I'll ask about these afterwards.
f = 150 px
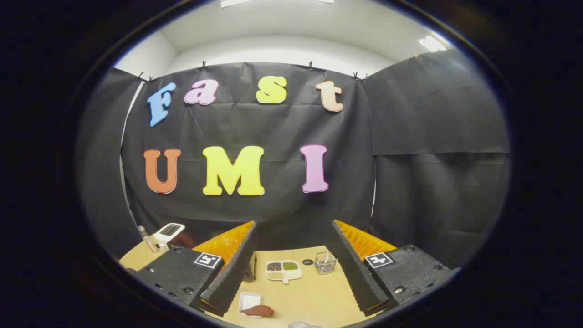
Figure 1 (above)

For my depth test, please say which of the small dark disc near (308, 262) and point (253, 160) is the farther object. Point (253, 160)
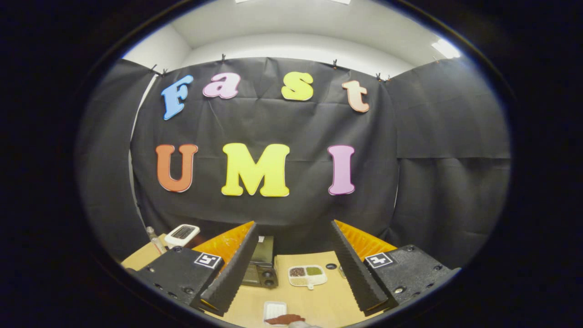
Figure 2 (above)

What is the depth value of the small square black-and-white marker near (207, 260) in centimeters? 5.8 centimetres
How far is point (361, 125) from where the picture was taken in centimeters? 78.3 centimetres
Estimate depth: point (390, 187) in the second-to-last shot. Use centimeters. 73.1 centimetres
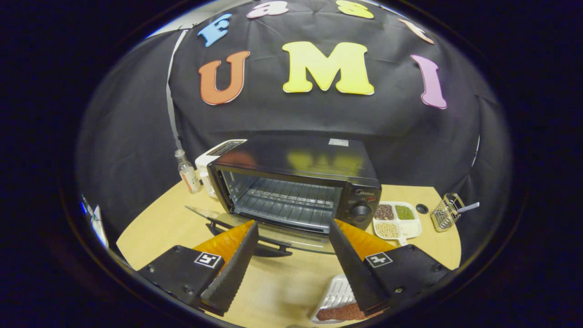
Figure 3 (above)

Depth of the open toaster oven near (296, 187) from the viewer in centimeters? 44.6 centimetres
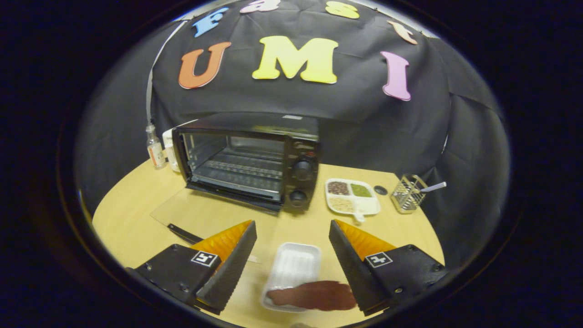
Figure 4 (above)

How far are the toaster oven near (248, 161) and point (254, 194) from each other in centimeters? 15.5 centimetres
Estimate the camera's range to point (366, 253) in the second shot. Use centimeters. 7.6 centimetres
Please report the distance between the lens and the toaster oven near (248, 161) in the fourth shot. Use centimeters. 43.9 centimetres
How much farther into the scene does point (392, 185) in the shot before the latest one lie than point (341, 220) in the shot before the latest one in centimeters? 21.6 centimetres
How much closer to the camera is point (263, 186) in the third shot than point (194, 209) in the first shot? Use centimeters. 22.4 centimetres
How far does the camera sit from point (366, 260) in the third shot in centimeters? 6.4 centimetres
